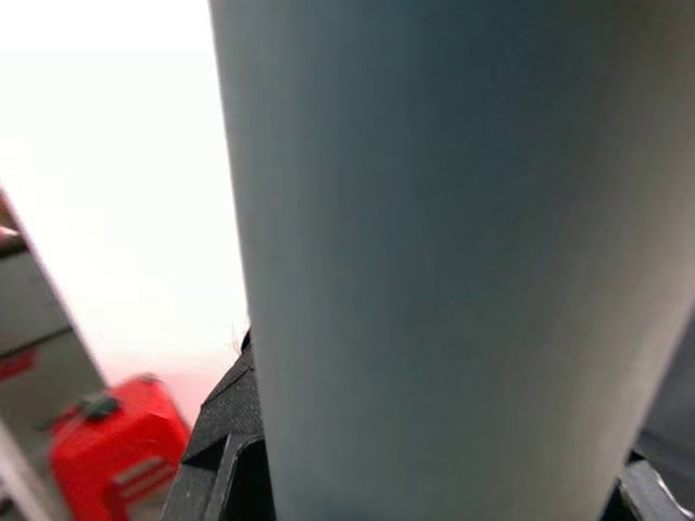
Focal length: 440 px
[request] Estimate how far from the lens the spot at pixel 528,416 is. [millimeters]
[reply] Maybe 49 mm.
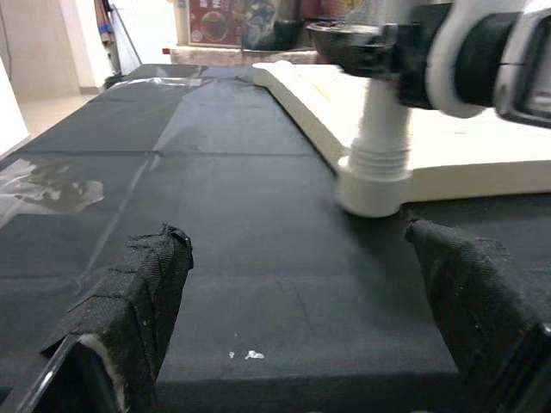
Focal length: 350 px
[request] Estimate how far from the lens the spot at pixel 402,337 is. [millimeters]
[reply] Maybe 182 mm.
